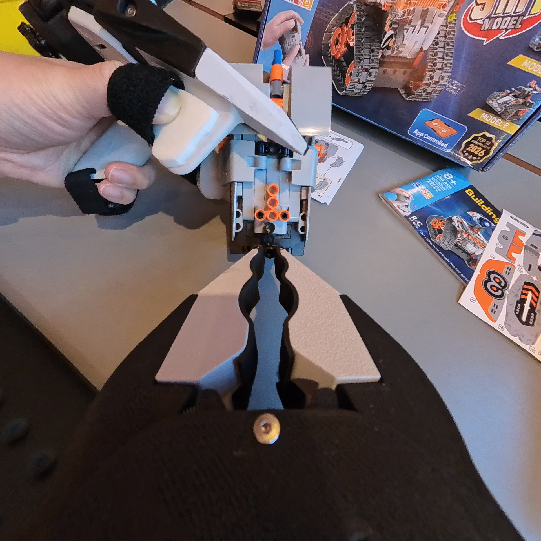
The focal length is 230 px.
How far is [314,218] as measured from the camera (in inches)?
8.92

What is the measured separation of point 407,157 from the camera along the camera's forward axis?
0.29m

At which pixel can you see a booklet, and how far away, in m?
(445, 222), 0.243 m

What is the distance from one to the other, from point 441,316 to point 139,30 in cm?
27.2

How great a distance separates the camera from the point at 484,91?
228 mm

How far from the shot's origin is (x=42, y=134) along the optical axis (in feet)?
0.39

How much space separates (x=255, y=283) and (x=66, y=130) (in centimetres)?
13.1

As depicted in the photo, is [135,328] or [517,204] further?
[517,204]

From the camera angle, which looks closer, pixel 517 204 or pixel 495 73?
pixel 495 73

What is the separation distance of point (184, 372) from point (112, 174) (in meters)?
0.14

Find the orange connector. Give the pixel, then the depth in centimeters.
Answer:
(272, 212), 15.3 centimeters

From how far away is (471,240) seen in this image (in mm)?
236

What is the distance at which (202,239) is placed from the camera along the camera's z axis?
19.9 cm

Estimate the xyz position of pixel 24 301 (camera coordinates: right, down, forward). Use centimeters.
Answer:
(-17.1, 2.1, 15.8)

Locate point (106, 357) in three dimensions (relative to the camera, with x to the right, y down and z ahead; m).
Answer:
(-0.107, 0.057, 0.148)

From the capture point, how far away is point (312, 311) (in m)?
0.09

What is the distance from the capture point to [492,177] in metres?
0.30

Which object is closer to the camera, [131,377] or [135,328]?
[131,377]

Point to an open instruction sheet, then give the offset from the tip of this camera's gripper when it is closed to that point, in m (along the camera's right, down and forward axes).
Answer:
(336,164), offset (0.080, -0.112, 0.114)

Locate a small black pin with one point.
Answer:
(268, 248)

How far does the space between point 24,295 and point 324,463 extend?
217 millimetres
